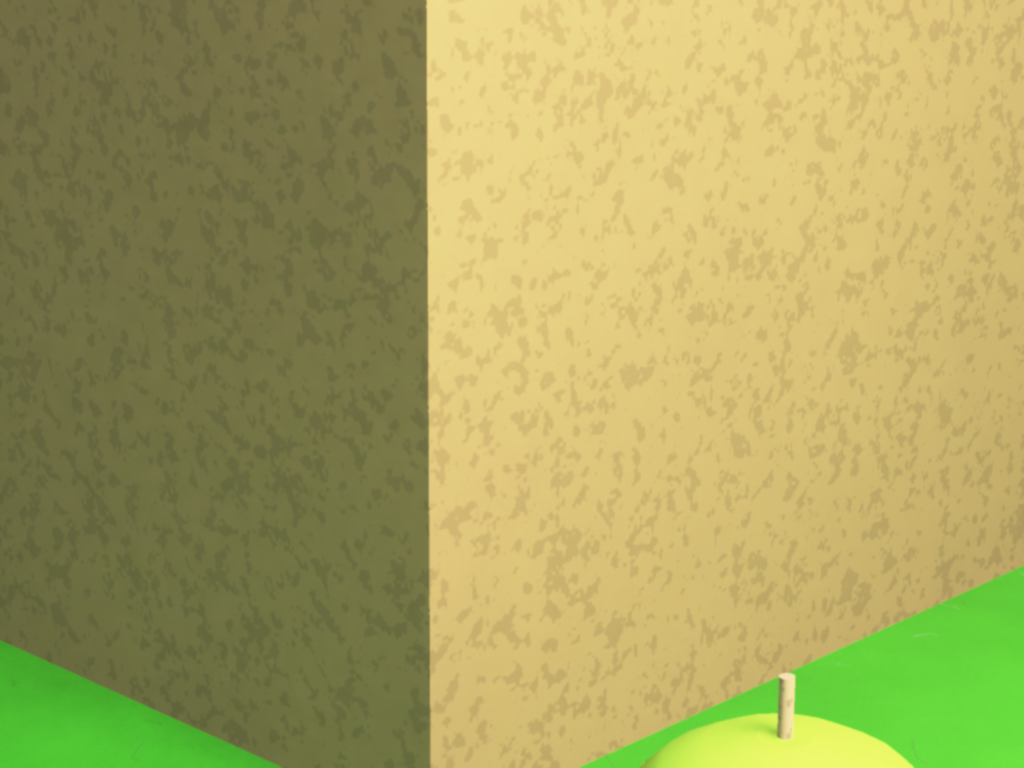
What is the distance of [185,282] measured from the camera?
1.672ft

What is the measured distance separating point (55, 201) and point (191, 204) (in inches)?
1.77

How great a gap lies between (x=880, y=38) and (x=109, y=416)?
18.1cm

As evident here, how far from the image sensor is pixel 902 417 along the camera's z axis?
22.87 inches

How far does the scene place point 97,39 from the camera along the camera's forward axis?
0.513m

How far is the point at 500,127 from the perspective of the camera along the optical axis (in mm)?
466

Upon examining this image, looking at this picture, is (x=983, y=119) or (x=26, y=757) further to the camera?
(x=983, y=119)

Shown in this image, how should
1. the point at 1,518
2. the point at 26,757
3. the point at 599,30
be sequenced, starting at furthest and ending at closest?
the point at 1,518 > the point at 26,757 > the point at 599,30

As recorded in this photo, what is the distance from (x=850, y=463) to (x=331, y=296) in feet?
0.475

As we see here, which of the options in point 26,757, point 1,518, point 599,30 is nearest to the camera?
point 599,30

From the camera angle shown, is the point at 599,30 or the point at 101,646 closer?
the point at 599,30

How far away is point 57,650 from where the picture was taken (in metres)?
0.568

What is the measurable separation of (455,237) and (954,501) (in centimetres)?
18.9

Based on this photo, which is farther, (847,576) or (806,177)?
(847,576)

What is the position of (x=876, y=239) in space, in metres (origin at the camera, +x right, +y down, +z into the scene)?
(0.079, -0.031, 0.559)

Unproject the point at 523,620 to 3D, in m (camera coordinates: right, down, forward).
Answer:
(0.002, 0.046, 0.499)

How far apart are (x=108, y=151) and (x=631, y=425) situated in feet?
0.390

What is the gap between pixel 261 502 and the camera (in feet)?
1.663

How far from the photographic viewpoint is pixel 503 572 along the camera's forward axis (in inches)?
19.35

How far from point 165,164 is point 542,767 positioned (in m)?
0.141

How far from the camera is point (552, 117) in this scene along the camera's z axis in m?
0.476

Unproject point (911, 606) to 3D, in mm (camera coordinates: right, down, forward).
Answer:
(93, 52, 600)

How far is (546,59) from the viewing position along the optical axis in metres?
0.471
